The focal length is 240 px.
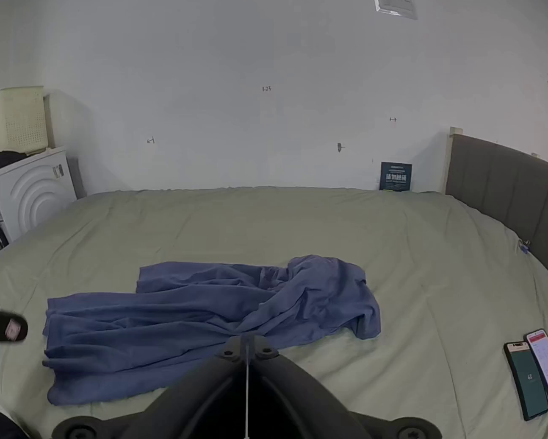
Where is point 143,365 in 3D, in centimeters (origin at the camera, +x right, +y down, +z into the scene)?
(-19.0, 21.7, 27.7)

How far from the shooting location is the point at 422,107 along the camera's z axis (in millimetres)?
994

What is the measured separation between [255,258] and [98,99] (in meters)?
1.370

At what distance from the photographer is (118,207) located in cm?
92.0

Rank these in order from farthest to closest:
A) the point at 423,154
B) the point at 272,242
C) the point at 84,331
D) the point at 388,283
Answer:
the point at 423,154 → the point at 272,242 → the point at 388,283 → the point at 84,331

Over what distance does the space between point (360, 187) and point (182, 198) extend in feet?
2.844

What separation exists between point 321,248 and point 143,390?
0.488 meters

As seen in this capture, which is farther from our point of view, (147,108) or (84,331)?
(147,108)

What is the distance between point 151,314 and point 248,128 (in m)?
0.968

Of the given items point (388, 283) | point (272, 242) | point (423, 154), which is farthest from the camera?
point (423, 154)

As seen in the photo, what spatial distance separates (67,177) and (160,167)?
64.6 cm

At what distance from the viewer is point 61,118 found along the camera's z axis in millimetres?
1098

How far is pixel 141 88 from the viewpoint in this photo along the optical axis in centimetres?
104.0

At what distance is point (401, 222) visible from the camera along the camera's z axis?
718 mm

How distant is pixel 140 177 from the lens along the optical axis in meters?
1.243

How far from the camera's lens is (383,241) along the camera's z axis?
61.4cm

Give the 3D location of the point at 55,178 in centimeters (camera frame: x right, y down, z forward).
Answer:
(-125.5, -26.8, 99.7)

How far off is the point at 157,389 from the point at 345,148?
45.86 inches

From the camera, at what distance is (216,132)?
3.694 ft

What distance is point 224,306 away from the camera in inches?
14.86

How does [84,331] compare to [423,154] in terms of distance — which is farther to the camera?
[423,154]

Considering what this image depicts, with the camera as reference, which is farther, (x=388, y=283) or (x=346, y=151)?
(x=346, y=151)

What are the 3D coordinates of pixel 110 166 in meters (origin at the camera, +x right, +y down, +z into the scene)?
(-0.991, -0.348, 1.226)
